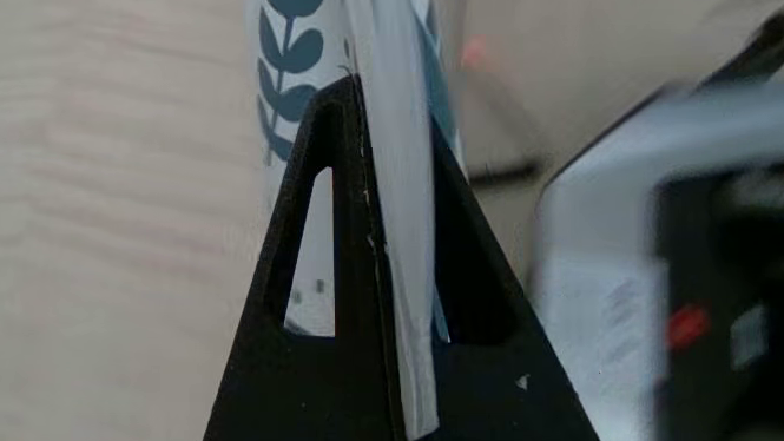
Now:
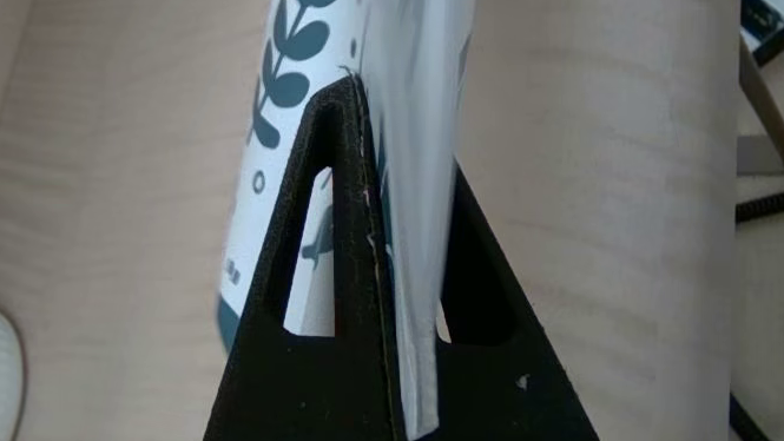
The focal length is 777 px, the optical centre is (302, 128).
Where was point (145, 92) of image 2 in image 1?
out of view
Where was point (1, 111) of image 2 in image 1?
out of view
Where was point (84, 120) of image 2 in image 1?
out of view
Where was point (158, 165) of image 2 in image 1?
out of view
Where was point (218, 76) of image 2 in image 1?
out of view
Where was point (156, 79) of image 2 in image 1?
out of view
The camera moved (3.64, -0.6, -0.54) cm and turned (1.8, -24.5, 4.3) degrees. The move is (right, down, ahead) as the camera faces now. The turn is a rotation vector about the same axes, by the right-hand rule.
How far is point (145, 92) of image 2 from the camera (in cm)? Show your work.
Match in image 1: out of view, so can't triangulate
Depth by eye: about 35.7 cm
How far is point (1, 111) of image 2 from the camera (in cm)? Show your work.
Match in image 1: out of view, so can't triangulate
Depth by eye: about 44.2 cm
